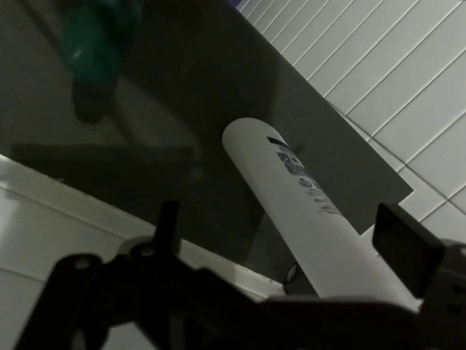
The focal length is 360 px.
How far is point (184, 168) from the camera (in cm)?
35.9
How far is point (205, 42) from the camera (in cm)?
29.0
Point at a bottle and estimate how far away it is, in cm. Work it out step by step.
Position in the image: (290, 194)
Edges: (287, 246), (335, 206)
Span in the image = √((335 - 287)² + (246 - 206)²) = 62 px
Actual span ≈ 4.4 cm
Distance from the camera = focal length · actual span / span in the image = 360 · 4.4 / 62 = 25.5 cm
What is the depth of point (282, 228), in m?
0.253
